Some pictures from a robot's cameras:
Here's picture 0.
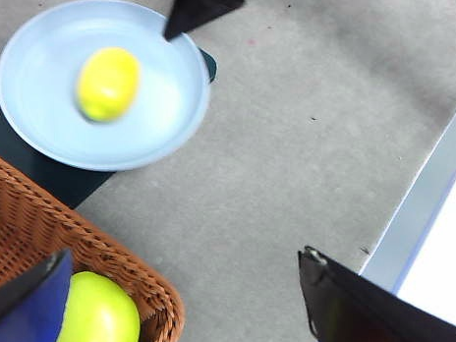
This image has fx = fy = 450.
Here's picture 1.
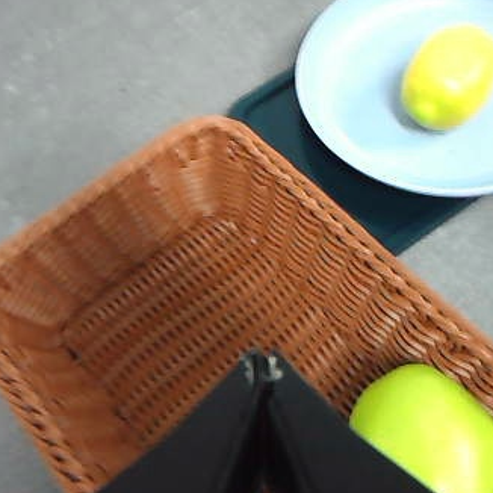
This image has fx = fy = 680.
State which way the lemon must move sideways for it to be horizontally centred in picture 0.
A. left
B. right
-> B
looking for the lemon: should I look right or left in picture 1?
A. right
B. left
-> A
